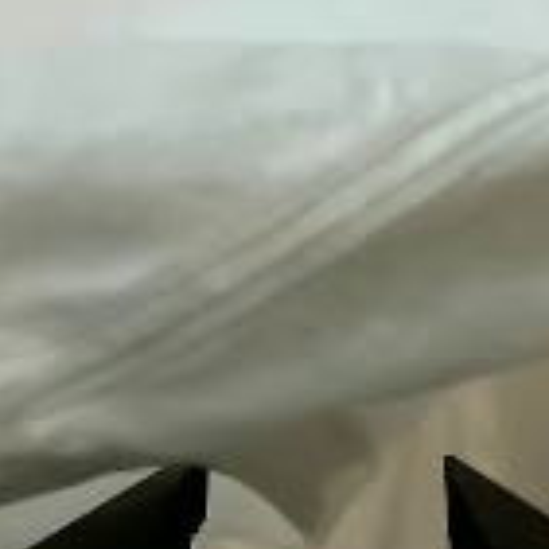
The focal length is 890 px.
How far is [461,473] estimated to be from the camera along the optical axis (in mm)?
154

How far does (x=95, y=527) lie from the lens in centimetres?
12.7

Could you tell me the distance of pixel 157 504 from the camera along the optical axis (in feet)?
0.45

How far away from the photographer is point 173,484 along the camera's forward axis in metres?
0.14

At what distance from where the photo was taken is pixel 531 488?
26.6 cm

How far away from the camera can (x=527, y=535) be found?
0.13m

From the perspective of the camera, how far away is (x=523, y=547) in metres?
0.12

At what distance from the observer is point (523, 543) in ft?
0.41
